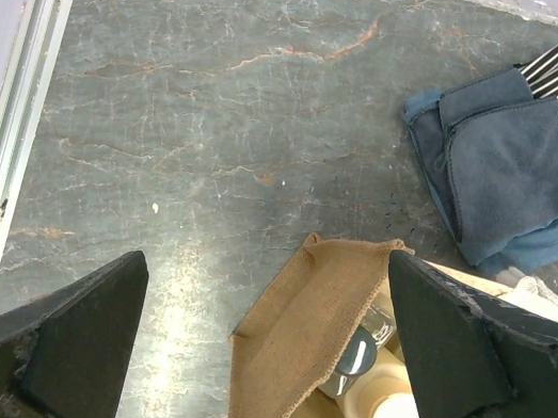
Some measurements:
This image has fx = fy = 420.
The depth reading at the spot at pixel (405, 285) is 5.1 in.
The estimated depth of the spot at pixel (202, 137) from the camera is 18.3 in.
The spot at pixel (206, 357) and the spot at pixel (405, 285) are 14.6 in apart.
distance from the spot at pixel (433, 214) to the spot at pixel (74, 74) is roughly 17.2 in
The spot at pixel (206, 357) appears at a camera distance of 17.9 in.
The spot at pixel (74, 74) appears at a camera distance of 18.0 in.
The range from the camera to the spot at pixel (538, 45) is 19.5 in.
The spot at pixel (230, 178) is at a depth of 18.3 in.
